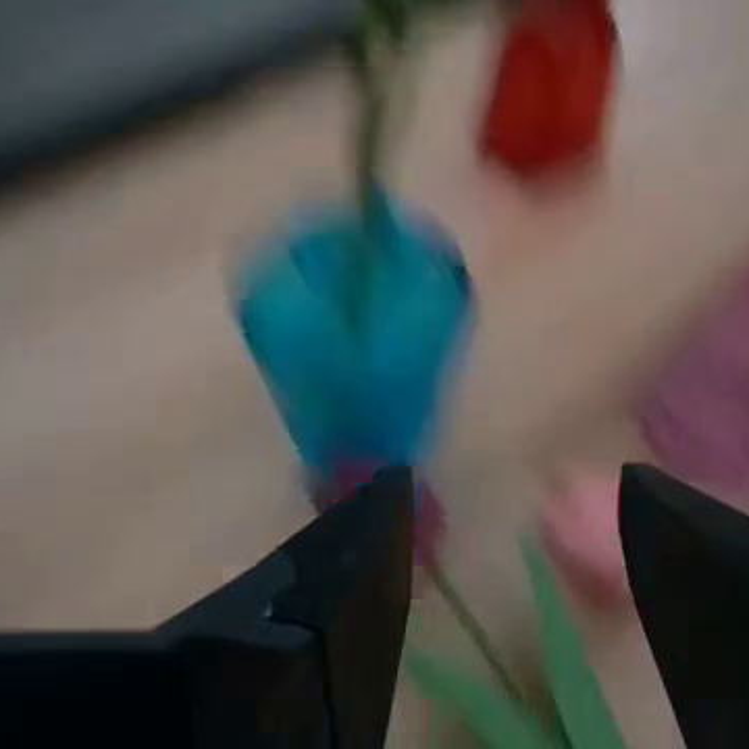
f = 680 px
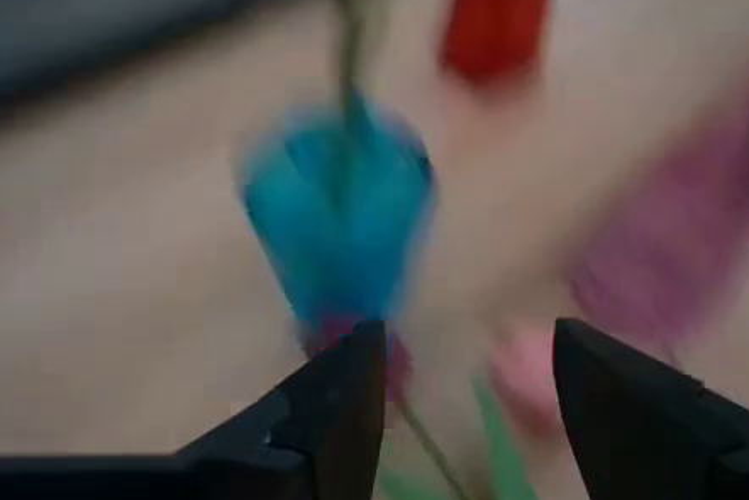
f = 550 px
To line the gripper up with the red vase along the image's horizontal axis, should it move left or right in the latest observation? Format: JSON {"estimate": "right"}
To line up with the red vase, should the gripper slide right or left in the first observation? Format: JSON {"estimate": "right"}
